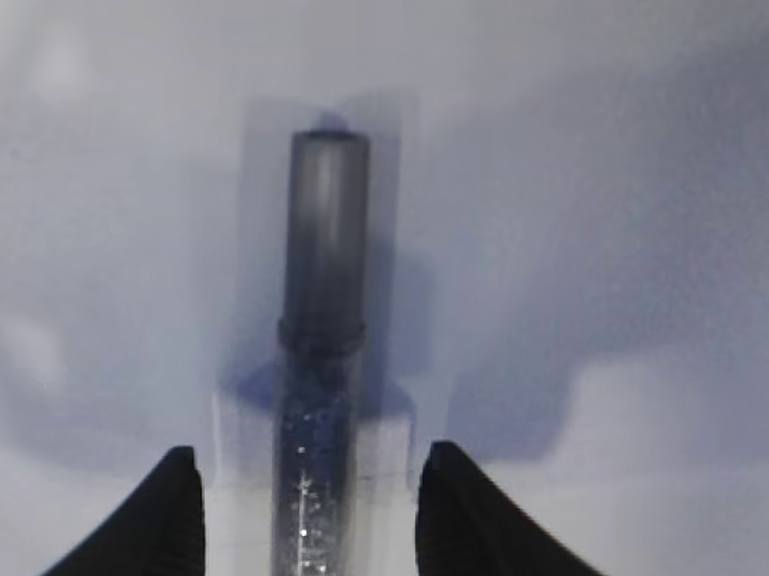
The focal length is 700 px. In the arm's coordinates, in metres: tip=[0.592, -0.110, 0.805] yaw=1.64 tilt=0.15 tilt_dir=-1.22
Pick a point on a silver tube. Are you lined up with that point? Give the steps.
Silver tube: at (314, 545)
Spot straight below the gripper: (307, 465)
Error right in the image ≈ 0.002 m
Error up in the image ≈ -0.012 m
Image right, in the arm's axes = (cos(yaw), sin(yaw)) = (cos(1.64), sin(1.64)) = (-0.069, 0.998)
Image up, in the arm's axes = (-sin(yaw), cos(yaw)) = (-0.998, -0.069)
Move = error right · image right + error up · image up = 0.002 · (-0.069, 0.998) + (-0.012) · (-0.998, -0.069) = (0.012, 0.003) m
Goal = tip + move = (0.592, -0.110) + (0.012, 0.003) = (0.604, -0.107) m
Distance to move = √(0.012² + 0.003²) = 0.012 m
Lined up (within 0.02 m)? 0.012 < 0.02, so yes
